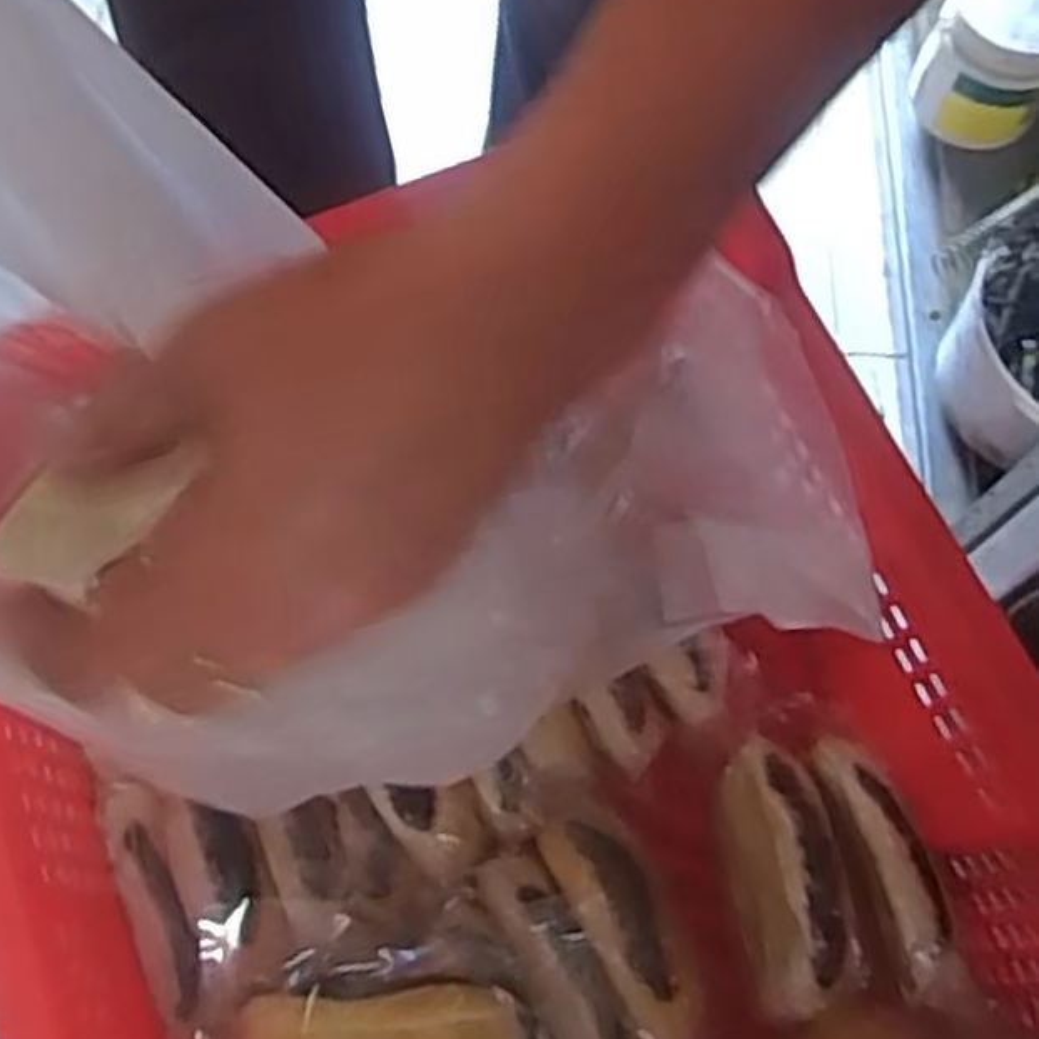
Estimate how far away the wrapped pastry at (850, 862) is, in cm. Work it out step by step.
Endpoints: (748, 737), (811, 1018)
True span ≈ 12.3 cm
Span in the image = √((811 - 748)² + (1018 - 737)²) = 288 px
Focal length ≈ 1190 px
Depth = focal length × true span / span in the image = 1190 × 12.3 / 288 = 50.8 cm
